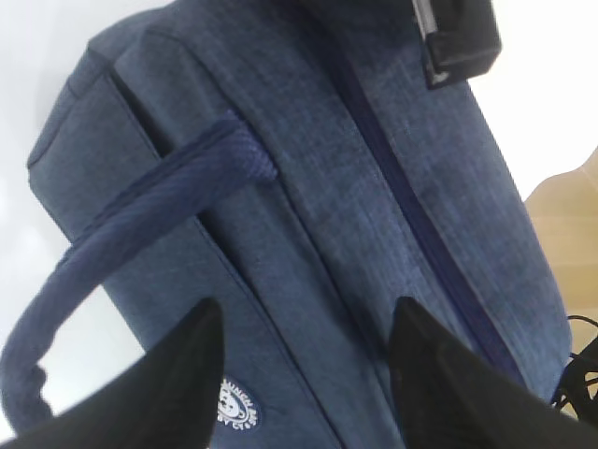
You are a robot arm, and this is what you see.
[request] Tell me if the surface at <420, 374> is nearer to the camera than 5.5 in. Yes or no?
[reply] yes
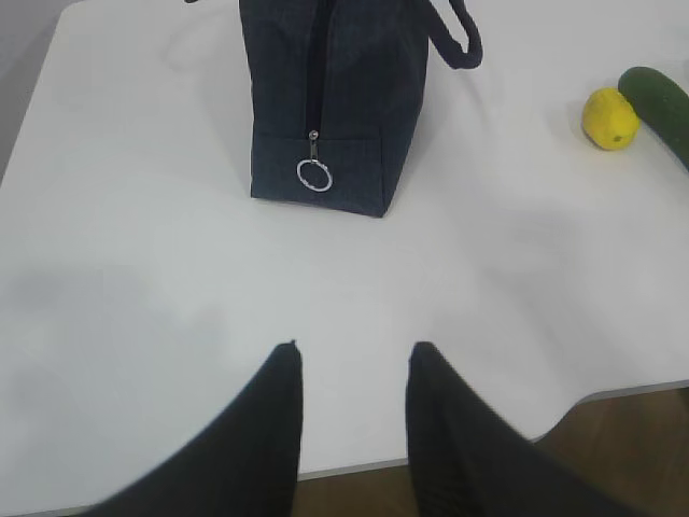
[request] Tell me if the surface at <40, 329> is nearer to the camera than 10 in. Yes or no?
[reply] no
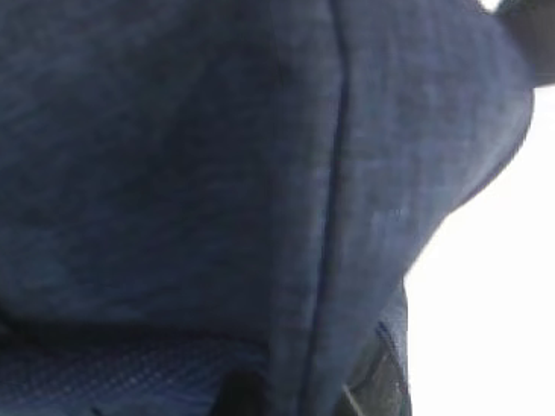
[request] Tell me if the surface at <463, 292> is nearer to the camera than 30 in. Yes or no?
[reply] yes
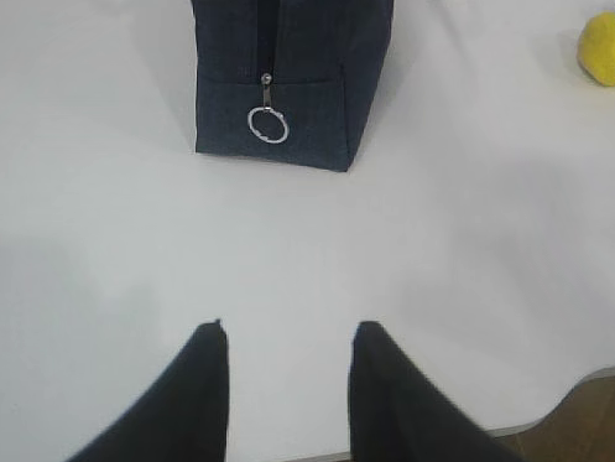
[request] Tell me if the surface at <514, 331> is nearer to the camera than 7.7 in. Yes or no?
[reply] no
